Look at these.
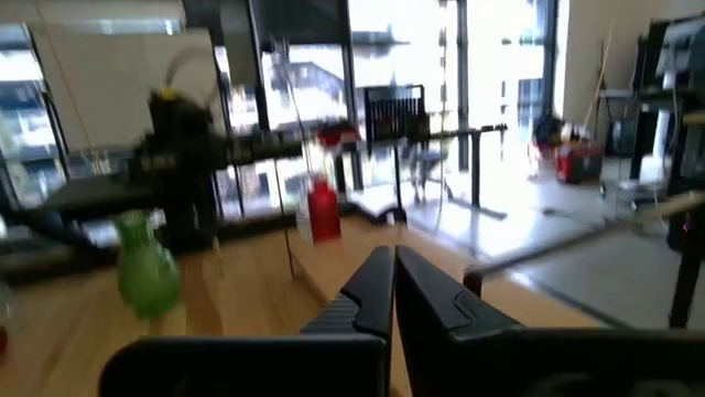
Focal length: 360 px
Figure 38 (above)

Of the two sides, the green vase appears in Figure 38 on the left.
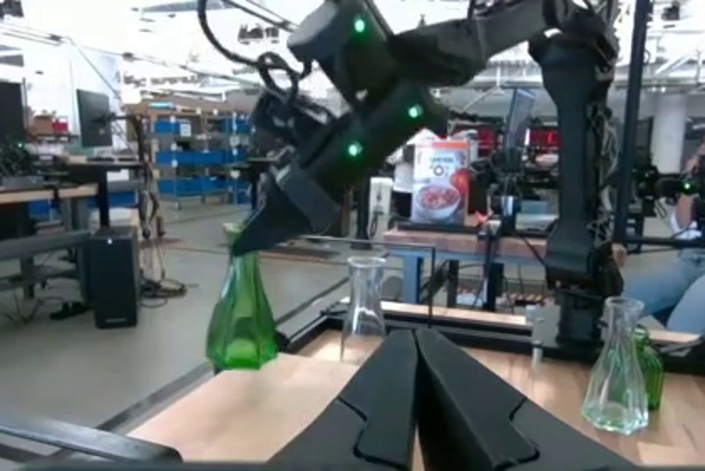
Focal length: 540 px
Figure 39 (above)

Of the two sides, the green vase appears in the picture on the left.
